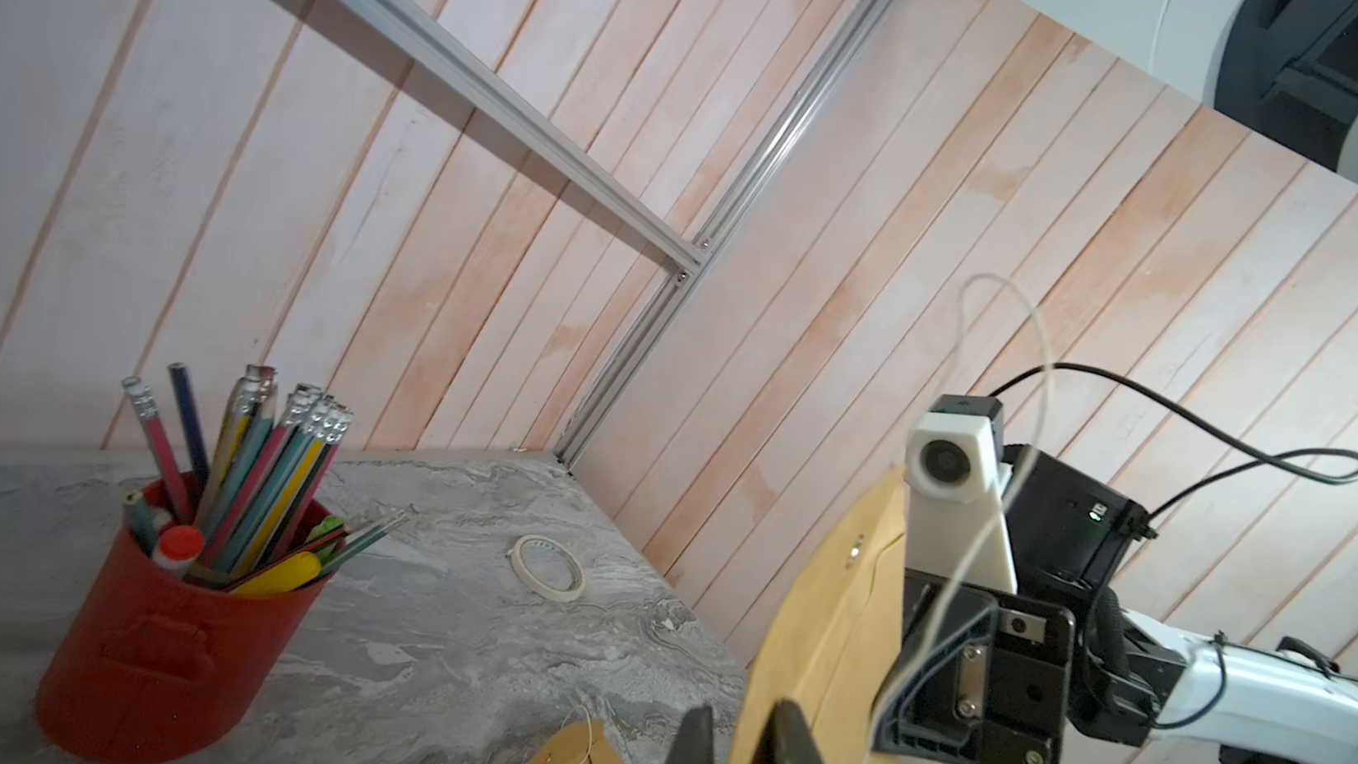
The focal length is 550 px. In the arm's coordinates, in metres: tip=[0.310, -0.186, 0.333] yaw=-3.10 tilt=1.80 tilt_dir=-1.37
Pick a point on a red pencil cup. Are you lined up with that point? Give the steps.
Red pencil cup: at (168, 653)
Where the gripper would land if it went straight down: (743, 725)
Error right in the image ~ -0.178 m
Error up in the image ~ 0.159 m
Image right, in the arm's axes = (cos(yaw), sin(yaw)) = (cos(-3.10), sin(-3.10)) = (-0.999, -0.042)
Image up, in the arm's axes = (-sin(yaw), cos(yaw)) = (0.042, -0.999)
Move = error right * image right + error up * image up = -0.178 * (-0.999, -0.042) + 0.159 * (0.042, -0.999) = (0.184, -0.151) m
New position = tip + move = (0.310, -0.186) + (0.184, -0.151) = (0.494, -0.337) m
Length of the move = sqrt(0.184**2 + (-0.151)**2) = 0.238 m
Lined up (within 0.02 m)? 0.238 >= 0.02, so no
